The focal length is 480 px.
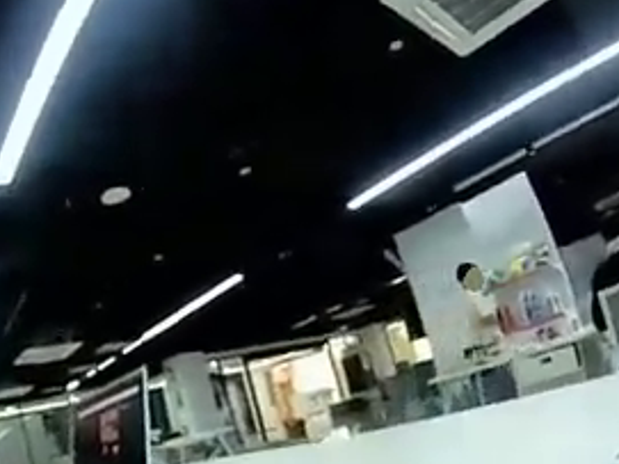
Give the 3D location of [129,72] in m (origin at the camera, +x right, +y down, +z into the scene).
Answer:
(-0.858, -0.876, 2.313)

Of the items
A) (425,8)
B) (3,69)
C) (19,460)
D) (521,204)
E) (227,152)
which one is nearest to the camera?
(3,69)

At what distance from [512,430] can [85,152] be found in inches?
109.11

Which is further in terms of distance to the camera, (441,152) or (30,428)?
(30,428)

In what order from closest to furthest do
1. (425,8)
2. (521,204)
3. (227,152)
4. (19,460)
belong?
(425,8) → (227,152) → (521,204) → (19,460)

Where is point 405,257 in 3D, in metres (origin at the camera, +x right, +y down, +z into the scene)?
(1.172, 0.255, 5.827)

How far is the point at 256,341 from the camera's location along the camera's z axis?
553.8 cm

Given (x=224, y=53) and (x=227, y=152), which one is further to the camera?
(x=227, y=152)

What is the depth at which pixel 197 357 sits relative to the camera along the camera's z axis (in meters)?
5.51

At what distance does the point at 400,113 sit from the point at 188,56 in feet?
5.53

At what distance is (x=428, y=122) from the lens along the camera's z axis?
3710 millimetres

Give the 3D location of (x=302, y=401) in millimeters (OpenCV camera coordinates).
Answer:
(-40, 1914, 5311)

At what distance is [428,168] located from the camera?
15.254ft

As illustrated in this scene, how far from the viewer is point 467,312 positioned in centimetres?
510.0

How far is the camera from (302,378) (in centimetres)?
544.6

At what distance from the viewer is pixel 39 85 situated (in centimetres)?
195.1

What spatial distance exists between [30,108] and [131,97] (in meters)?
0.58

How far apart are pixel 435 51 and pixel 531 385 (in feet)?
6.72

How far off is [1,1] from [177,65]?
976 millimetres

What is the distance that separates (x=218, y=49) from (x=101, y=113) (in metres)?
0.75

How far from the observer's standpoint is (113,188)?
317.3 centimetres

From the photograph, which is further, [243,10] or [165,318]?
[165,318]

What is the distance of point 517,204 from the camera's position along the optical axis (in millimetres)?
3980
